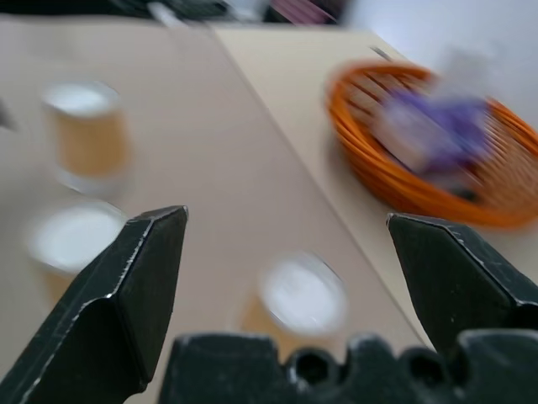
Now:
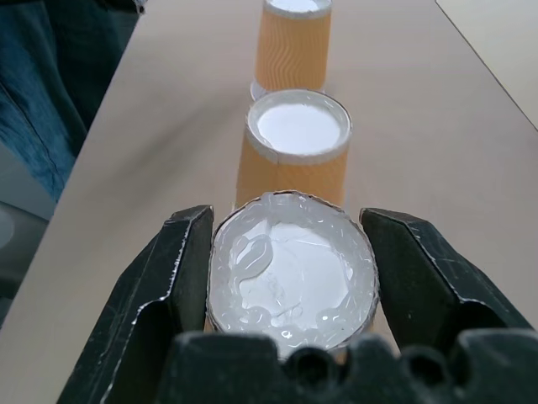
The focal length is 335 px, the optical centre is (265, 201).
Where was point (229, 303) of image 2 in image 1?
out of view
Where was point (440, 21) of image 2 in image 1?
[231, 70]
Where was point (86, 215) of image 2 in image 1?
out of view
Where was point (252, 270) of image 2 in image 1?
out of view
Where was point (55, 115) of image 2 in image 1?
out of view
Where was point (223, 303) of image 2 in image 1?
out of view
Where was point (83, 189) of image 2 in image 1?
out of view
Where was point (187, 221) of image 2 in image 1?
on the gripper
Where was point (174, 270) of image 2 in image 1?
on the gripper
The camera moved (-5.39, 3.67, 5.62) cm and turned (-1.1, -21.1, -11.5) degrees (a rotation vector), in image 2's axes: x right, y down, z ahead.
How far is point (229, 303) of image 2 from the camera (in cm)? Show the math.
Same point in image 1: out of view, so can't triangulate
Depth by eye ~ 8.8 cm
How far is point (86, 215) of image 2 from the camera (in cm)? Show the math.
Same point in image 1: out of view, so can't triangulate
Depth by eye ~ 22.3 cm
